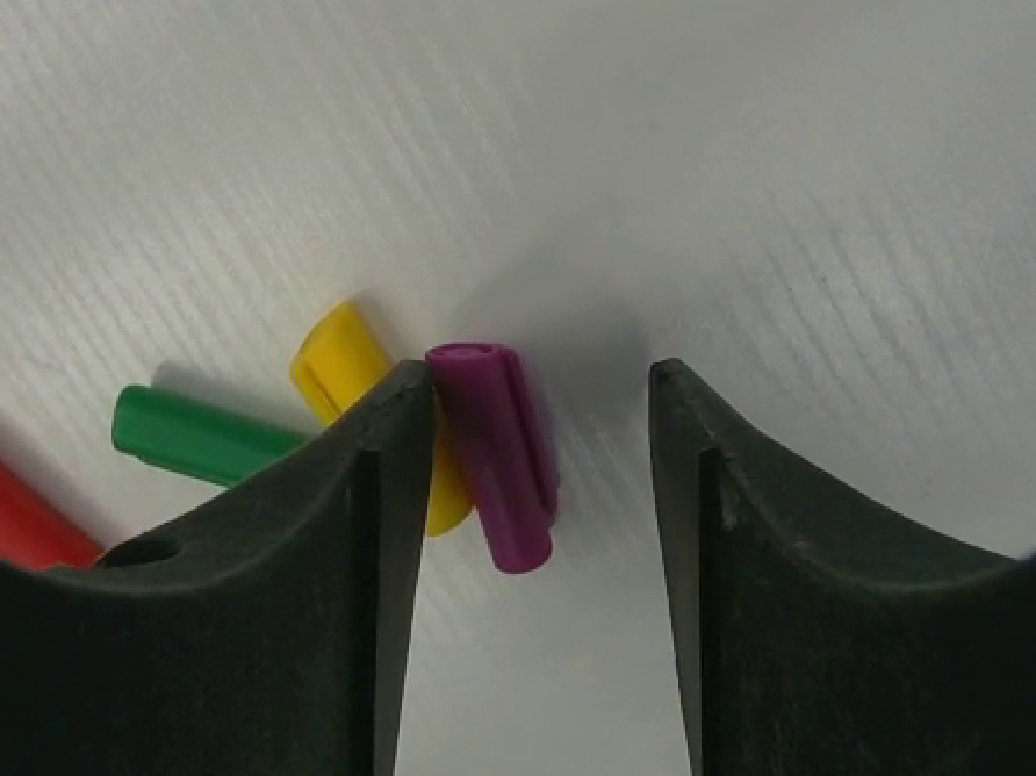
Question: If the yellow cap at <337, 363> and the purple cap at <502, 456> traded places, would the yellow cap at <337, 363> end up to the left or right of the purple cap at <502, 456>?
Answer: right

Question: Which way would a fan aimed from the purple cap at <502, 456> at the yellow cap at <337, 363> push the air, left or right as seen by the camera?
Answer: left

